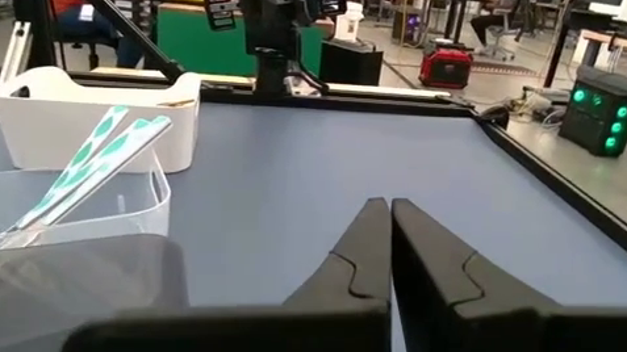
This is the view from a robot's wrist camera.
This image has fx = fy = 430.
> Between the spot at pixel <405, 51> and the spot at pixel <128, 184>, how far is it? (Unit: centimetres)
About 464.1 centimetres
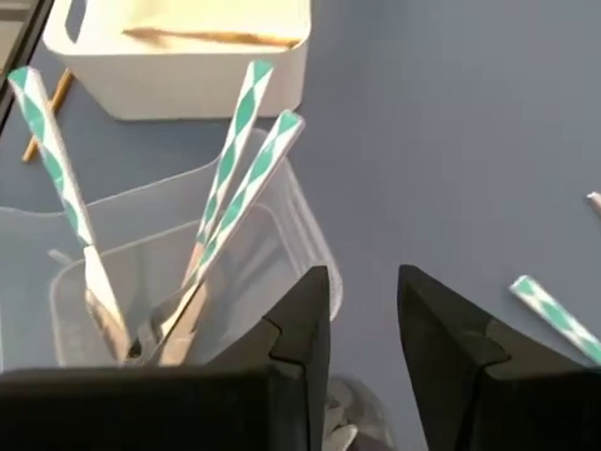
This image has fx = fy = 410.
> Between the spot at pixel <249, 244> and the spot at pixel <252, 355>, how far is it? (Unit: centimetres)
About 26.0 centimetres
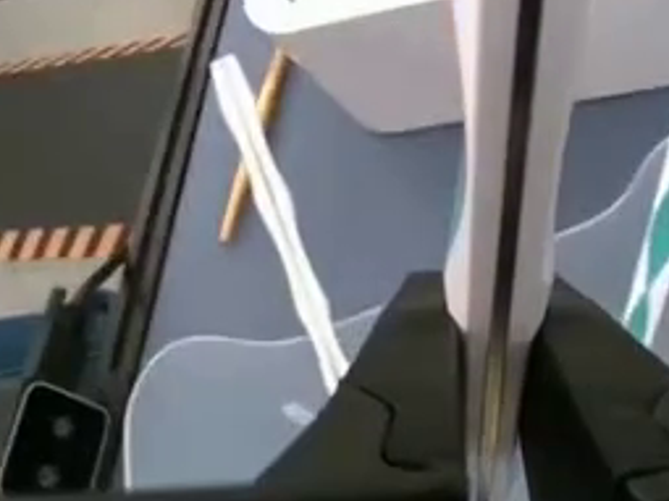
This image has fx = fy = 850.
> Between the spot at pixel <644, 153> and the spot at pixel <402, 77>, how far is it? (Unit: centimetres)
About 9.6 centimetres
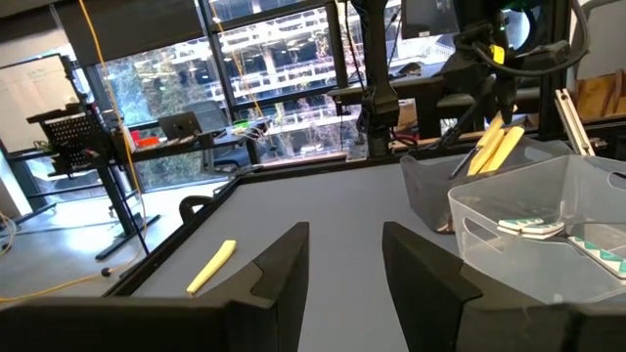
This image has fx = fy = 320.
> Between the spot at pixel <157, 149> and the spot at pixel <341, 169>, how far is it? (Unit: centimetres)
About 182.2 centimetres
